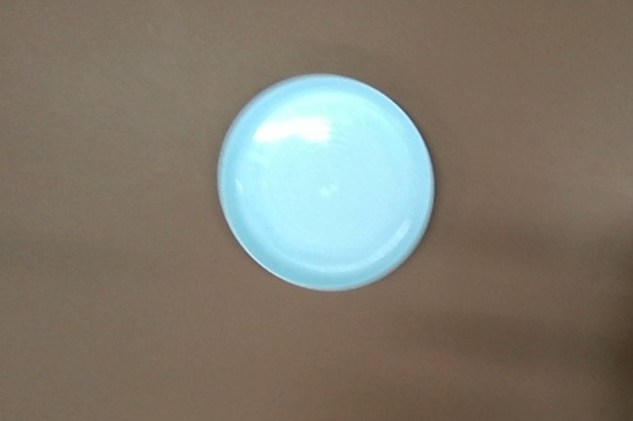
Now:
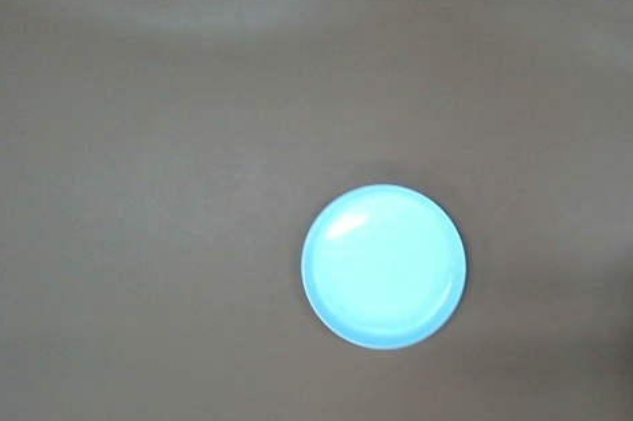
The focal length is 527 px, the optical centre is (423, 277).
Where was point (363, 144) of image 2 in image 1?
[323, 17]
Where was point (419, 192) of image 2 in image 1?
[385, 95]
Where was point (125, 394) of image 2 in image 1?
out of view
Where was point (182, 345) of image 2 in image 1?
[56, 247]
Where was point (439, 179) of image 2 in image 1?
[416, 82]
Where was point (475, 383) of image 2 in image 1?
[421, 345]
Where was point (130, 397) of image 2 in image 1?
out of view
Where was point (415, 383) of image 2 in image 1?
[348, 335]
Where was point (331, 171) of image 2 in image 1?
[275, 47]
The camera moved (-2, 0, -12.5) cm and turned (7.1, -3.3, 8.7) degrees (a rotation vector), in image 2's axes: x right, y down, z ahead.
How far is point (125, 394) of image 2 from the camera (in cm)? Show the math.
In image 1: out of view, so can't triangulate
Depth by eye ≈ 61.6 cm
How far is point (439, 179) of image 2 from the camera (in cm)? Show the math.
In image 1: (416, 82)
Lens distortion: small
Corrected for the turn = (416, 82) rotated by (-7.1, 3.3, -8.7) degrees = (422, 154)
Disparity in y = 154 - 179 = -25 px
Pixels from centre = 154 - 277 = -123 px
Depth = (focal length * move down - pixels from centre * move ahead) / disparity = (527 * 0 - (-123) * (-12.5)) / (-25) = (0 - 1537.5) / (-25) = -1537.5 / (-25) = 61.5 cm
